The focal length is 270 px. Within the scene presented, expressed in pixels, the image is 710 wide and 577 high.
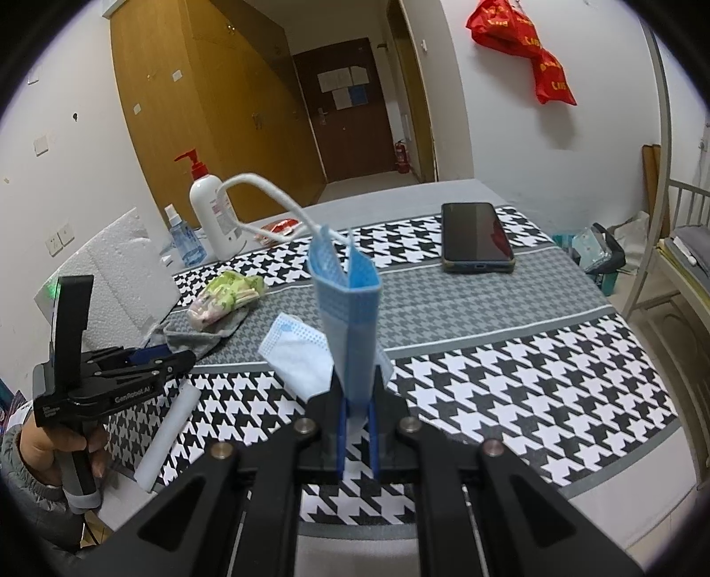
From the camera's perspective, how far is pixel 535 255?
0.247m

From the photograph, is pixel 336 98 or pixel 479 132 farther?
pixel 336 98

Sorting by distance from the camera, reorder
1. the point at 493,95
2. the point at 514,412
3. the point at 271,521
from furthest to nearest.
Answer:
the point at 493,95 > the point at 514,412 > the point at 271,521

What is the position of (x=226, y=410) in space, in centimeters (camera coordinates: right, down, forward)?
(-10.3, 8.7, 18.8)

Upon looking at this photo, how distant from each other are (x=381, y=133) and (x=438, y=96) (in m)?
2.260

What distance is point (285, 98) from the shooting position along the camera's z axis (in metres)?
2.283

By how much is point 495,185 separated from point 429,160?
1.564 metres

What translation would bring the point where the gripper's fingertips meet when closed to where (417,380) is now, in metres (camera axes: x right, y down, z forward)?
(0.041, 0.017, 0.048)

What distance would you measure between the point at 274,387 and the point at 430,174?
2.836m

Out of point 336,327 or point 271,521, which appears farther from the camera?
point 336,327

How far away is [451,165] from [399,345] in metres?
1.623

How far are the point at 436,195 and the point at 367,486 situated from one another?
17.08 inches

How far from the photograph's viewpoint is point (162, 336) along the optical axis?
292 millimetres

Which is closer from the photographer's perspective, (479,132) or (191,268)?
(191,268)

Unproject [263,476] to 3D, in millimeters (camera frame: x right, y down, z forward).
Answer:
(-23, 45, 56)

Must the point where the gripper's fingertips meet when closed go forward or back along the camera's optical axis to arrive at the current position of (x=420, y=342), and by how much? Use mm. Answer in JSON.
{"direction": "forward", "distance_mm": 72}

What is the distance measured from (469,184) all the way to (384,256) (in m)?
0.285

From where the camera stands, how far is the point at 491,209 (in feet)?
1.060

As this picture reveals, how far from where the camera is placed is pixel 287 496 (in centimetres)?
5.1

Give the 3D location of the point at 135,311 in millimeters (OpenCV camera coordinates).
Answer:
(-291, 12, 273)

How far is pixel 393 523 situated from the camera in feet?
0.350

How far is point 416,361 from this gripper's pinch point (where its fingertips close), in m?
0.074

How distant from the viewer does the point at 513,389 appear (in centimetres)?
15.0

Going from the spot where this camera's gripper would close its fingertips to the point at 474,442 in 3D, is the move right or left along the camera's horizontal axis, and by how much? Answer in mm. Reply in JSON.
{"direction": "right", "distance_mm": 68}

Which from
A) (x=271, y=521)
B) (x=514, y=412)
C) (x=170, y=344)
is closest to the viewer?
(x=271, y=521)

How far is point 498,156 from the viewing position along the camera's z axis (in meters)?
1.030

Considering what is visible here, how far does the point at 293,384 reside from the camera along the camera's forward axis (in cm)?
15.2
